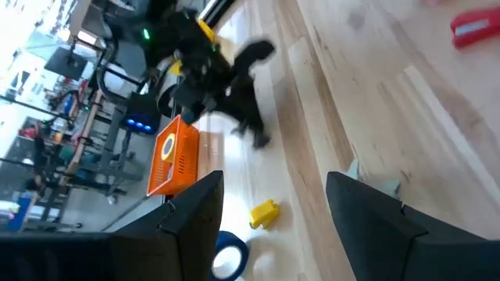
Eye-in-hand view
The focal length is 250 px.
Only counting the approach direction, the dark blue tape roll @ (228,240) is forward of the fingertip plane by 15.3 cm.
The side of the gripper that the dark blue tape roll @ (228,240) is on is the left.
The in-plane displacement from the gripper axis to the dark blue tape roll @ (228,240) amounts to 3.9 cm to the left and 16.3 cm down.
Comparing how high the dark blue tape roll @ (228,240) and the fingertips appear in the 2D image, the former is lower.
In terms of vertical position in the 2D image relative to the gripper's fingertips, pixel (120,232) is further down.
